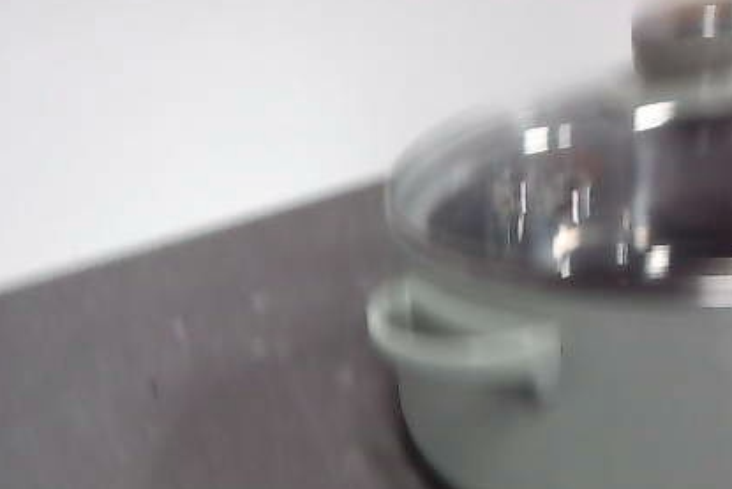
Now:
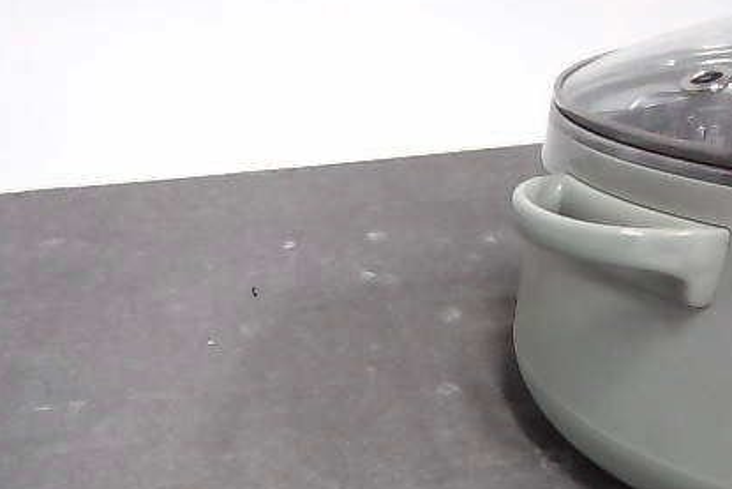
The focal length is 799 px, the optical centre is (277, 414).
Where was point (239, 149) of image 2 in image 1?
[109, 230]
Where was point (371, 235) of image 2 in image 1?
[256, 302]
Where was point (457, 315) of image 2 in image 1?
[350, 374]
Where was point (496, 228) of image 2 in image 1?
[368, 274]
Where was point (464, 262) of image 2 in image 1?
[345, 316]
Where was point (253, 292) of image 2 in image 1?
[152, 386]
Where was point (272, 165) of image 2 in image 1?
[145, 238]
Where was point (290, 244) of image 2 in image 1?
[179, 327]
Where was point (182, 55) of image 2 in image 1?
[34, 154]
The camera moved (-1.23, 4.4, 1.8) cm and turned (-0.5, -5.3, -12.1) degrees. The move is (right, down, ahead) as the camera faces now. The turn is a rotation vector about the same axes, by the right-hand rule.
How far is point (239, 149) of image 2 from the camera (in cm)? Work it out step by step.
Same point in image 1: (109, 230)
Lens distortion: small
Without the rotation = (109, 230) rotated by (0.5, 5.3, 12.1) degrees = (226, 202)
Shift in y = 202 − 149 = 53 px
Pixels from centre = 202 − 414 = -212 px
Depth = (focal length × move down − pixels from centre × move ahead) / shift = (799 × 4.4 − (-212) × 1.8) / 53 = (3515.6 − (-381.6)) / 53 = 3897.2 / 53 = 73.5 cm
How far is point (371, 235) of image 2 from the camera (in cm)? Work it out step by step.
Same point in image 1: (256, 302)
Lens distortion: small
Without the rotation = (256, 302) rotated by (0.5, 5.3, 12.1) degrees = (354, 300)
Shift in y = 300 − 235 = 65 px
Pixels from centre = 300 − 414 = -114 px
Depth = (focal length × move down − pixels from centre × move ahead) / shift = (799 × 4.4 − (-114) × 1.8) / 65 = (3515.6 − (-205.2)) / 65 = 3720.8 / 65 = 57.2 cm
